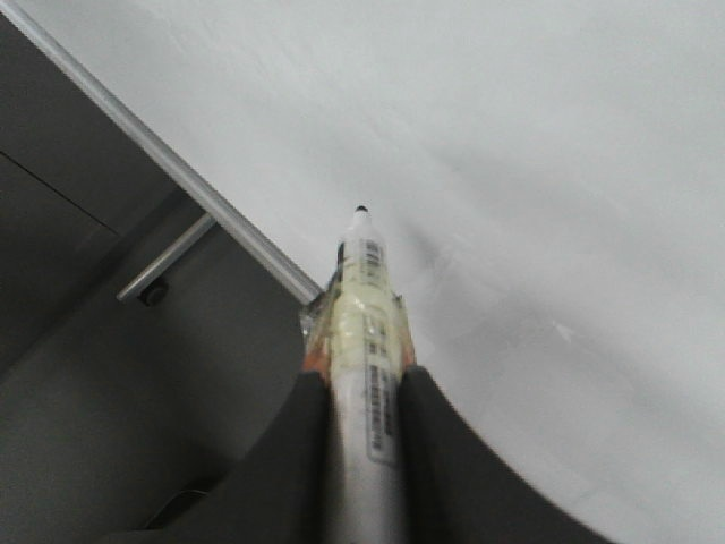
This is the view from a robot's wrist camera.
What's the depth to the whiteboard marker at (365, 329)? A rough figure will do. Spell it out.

twelve centimetres

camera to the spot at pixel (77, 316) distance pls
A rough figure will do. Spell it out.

one hundred twenty-six centimetres

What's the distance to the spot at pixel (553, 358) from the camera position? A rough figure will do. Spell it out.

twenty-three centimetres

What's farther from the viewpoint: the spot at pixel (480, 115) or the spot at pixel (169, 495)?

the spot at pixel (169, 495)

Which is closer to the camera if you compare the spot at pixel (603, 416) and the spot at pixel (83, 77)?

the spot at pixel (603, 416)

